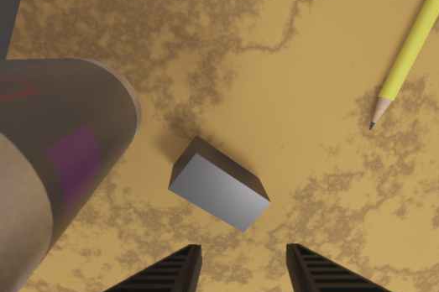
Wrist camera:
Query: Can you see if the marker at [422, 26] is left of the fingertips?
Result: No
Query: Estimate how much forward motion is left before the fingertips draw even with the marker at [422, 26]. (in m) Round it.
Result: 0.09 metres
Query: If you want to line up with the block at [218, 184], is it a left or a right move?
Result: Left
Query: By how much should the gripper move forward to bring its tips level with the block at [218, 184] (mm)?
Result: 53 millimetres
